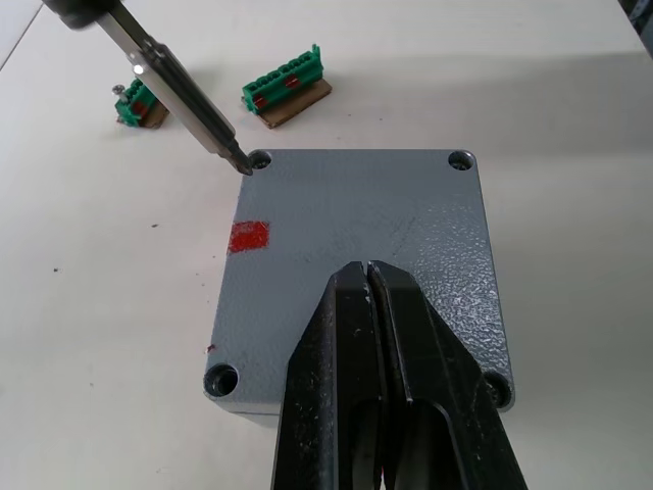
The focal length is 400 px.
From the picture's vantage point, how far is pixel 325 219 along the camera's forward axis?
11.3cm

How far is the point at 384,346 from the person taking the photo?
2.84 inches

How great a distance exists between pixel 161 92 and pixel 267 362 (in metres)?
0.07

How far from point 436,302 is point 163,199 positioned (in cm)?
14.7

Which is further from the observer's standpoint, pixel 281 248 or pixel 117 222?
pixel 117 222

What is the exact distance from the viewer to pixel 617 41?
238mm

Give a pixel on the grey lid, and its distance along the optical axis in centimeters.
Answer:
(357, 224), 11.2 centimeters

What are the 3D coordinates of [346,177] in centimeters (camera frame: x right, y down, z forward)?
(0.6, -2.0, 12.0)

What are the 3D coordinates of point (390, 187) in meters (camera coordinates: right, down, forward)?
(0.018, -0.017, 0.118)

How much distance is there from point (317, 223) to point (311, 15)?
208mm

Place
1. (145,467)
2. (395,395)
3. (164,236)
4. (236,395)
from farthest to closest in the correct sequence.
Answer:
(164,236), (145,467), (236,395), (395,395)

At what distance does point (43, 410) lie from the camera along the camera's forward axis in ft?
0.48

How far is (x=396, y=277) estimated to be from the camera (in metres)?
0.09

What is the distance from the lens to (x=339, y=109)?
0.22m

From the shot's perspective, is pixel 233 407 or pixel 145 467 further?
pixel 145 467

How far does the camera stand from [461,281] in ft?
0.34

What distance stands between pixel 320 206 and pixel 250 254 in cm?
2.4

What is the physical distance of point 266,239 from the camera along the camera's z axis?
4.44 inches
